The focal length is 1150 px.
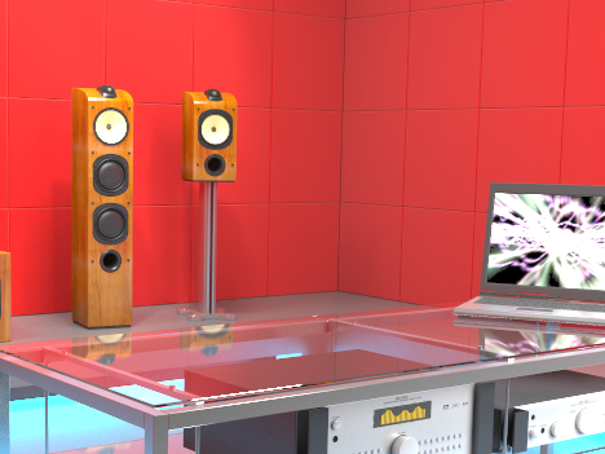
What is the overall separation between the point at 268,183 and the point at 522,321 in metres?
3.72

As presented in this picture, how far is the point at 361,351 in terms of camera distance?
2.06 m

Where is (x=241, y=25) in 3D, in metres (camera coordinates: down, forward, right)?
(-1.03, 5.93, -0.32)

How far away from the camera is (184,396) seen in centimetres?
164

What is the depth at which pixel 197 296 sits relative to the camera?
5.87 m

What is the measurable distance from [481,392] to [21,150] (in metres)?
3.59

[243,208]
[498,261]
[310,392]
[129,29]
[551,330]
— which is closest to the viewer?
[310,392]

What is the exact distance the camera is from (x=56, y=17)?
17.3 ft

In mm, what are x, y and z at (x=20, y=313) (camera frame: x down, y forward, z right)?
(401, 5246, -1311)

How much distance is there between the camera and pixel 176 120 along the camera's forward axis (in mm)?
5722

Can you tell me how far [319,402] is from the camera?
1.77 metres

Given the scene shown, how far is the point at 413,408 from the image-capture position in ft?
6.45

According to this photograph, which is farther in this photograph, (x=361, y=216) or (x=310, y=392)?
(x=361, y=216)

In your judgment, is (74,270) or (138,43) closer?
(74,270)

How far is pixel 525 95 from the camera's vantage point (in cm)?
542

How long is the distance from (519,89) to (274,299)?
1.65m

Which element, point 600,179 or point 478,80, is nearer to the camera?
point 600,179

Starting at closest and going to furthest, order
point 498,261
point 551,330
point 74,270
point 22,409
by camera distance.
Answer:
point 551,330
point 498,261
point 22,409
point 74,270

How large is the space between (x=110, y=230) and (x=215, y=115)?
0.74 m

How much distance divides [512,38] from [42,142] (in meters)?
2.24

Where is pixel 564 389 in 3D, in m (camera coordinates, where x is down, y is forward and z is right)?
(0.33, 2.34, 0.53)

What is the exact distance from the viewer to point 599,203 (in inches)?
106

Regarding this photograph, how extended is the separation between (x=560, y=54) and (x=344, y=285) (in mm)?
1844
